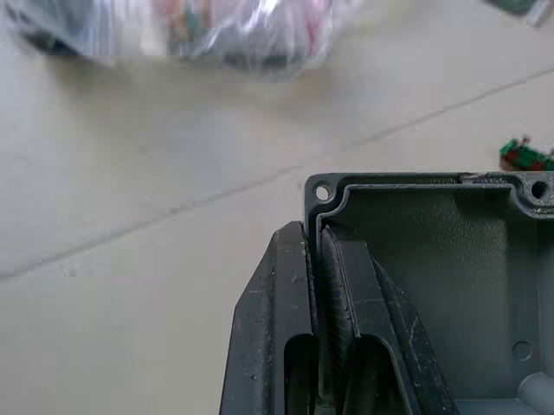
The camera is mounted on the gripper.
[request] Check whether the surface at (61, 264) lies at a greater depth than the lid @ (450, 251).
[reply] yes
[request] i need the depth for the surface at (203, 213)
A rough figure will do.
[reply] 20 centimeters
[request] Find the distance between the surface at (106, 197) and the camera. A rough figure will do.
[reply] 19 centimeters
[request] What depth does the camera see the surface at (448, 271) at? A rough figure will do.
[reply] 10 centimeters
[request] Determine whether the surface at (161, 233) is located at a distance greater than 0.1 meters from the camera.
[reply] yes
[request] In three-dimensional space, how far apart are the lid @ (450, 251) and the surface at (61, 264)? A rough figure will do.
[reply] 18 centimeters
